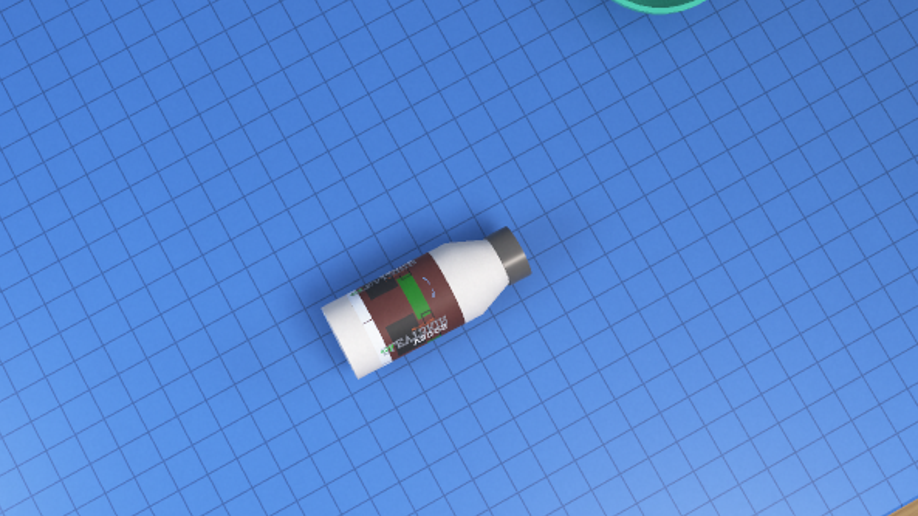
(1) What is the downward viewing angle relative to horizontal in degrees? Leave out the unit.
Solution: 82
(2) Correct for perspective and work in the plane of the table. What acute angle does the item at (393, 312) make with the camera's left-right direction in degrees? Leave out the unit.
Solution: 28
